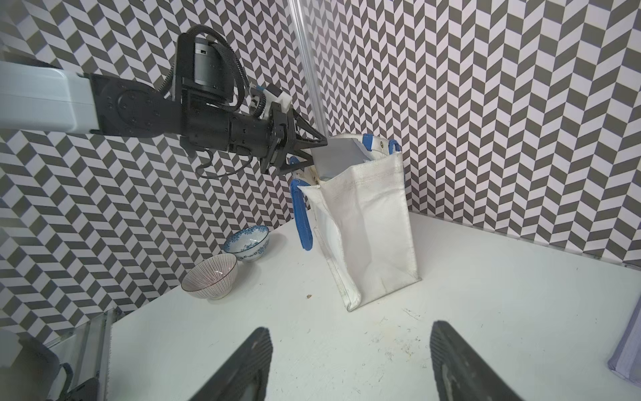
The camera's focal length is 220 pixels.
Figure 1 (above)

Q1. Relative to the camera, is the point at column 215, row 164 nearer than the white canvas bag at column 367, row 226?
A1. No

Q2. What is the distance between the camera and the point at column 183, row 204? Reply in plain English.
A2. Its depth is about 59.4 cm.

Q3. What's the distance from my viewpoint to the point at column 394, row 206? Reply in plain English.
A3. Roughly 35.9 cm from the viewpoint.

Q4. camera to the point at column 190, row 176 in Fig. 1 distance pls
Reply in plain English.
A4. Estimated at 59.1 cm.

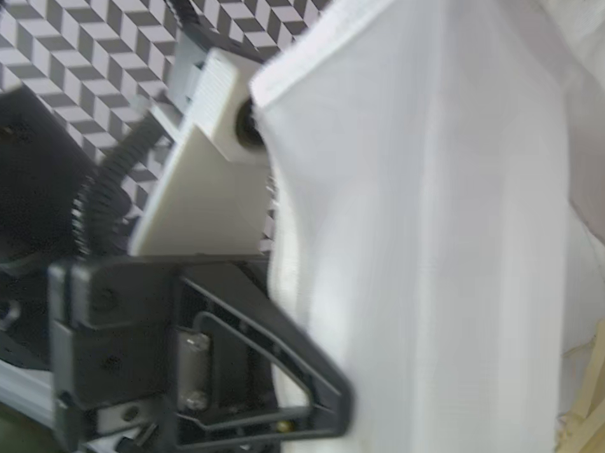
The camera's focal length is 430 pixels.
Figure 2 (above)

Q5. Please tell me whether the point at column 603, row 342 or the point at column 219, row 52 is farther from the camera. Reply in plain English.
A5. The more distant is the point at column 603, row 342.

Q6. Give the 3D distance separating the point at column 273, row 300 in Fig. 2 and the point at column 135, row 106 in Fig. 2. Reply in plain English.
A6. That's roughly 57.6 cm.

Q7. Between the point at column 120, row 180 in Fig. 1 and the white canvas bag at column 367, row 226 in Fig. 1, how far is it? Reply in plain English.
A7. 56.2 cm or so.

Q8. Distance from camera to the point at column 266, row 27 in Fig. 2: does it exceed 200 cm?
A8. No

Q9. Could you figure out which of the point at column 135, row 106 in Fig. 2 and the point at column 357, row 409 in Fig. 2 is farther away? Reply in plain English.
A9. The farther one is the point at column 135, row 106 in Fig. 2.

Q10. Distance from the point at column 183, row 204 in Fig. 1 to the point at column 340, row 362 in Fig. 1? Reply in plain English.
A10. 53.8 cm or so.

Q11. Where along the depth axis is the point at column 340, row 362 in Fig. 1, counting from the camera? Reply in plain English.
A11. Around 33.4 cm.

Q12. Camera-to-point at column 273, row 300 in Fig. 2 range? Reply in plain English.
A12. Estimated at 15.5 cm.

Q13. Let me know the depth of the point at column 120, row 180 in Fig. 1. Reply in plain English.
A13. Close to 50.3 cm.

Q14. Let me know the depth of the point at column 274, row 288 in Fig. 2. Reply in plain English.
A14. Roughly 15.3 cm from the viewpoint.

